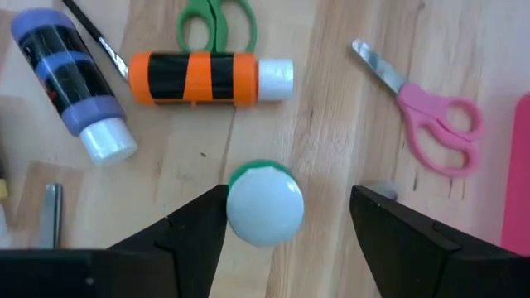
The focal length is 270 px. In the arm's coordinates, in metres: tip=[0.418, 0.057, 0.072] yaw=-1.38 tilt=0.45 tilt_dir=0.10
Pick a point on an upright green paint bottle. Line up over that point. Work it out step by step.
Upright green paint bottle: pixel (264, 201)
Spot straight below the gripper: (291, 196)
Error right in the picture ~ -0.011 m
Error up in the picture ~ -0.001 m
Picture right, in the arm's axes = (cos(yaw), sin(yaw)) = (cos(-1.38), sin(-1.38)) = (0.190, -0.982)
Picture up, in the arm's axes = (-sin(yaw), cos(yaw)) = (0.982, 0.190)
Move = error right * picture right + error up * picture up = -0.011 * (0.190, -0.982) + (-0.001) * (0.982, 0.190) = (-0.003, 0.011) m
Target = tip + move = (0.418, 0.057) + (-0.003, 0.011) = (0.415, 0.068) m
Length of the move = sqrt((-0.003)**2 + 0.011**2) = 0.011 m
Lined up to begin with (within 0.02 m)? 0.011 < 0.02, so yes
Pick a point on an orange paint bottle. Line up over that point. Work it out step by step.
Orange paint bottle: pixel (207, 78)
Spot straight below the gripper: (291, 196)
Error right in the picture ~ -0.044 m
Error up in the picture ~ 0.068 m
Picture right, in the arm's axes = (cos(yaw), sin(yaw)) = (cos(-1.38), sin(-1.38)) = (0.190, -0.982)
Picture up, in the arm's axes = (-sin(yaw), cos(yaw)) = (0.982, 0.190)
Move = error right * picture right + error up * picture up = -0.044 * (0.190, -0.982) + 0.068 * (0.982, 0.190) = (0.058, 0.056) m
Target = tip + move = (0.418, 0.057) + (0.058, 0.056) = (0.476, 0.113) m
Length of the move = sqrt(0.058**2 + 0.056**2) = 0.081 m
Lined up to begin with (within 0.02 m)? 0.081 >= 0.02, so no
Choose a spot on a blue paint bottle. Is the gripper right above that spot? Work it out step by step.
Blue paint bottle: pixel (74, 80)
Spot straight below the gripper: (291, 196)
Error right in the picture ~ -0.122 m
Error up in the picture ~ 0.064 m
Picture right, in the arm's axes = (cos(yaw), sin(yaw)) = (cos(-1.38), sin(-1.38)) = (0.190, -0.982)
Picture up, in the arm's axes = (-sin(yaw), cos(yaw)) = (0.982, 0.190)
Move = error right * picture right + error up * picture up = -0.122 * (0.190, -0.982) + 0.064 * (0.982, 0.190) = (0.040, 0.132) m
Target = tip + move = (0.418, 0.057) + (0.040, 0.132) = (0.458, 0.189) m
Length of the move = sqrt(0.040**2 + 0.132**2) = 0.138 m
Lined up (within 0.02 m)? 0.138 >= 0.02, so no
